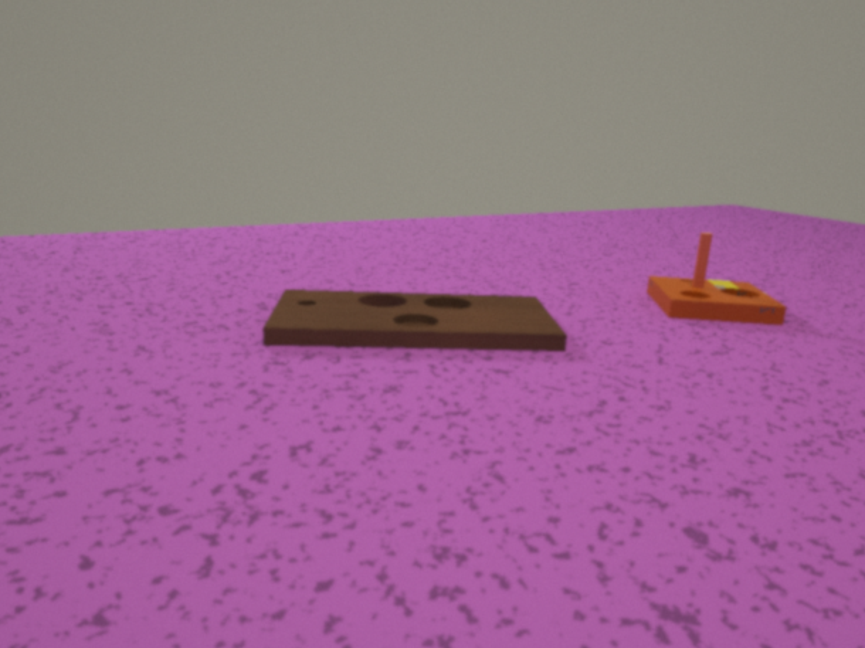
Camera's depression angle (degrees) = 17 deg
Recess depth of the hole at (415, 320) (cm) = 0.4 cm
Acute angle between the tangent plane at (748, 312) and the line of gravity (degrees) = 1 deg
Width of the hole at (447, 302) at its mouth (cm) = 2.6 cm
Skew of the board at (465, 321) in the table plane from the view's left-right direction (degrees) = 4 deg
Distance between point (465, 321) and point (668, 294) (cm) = 13.7 cm
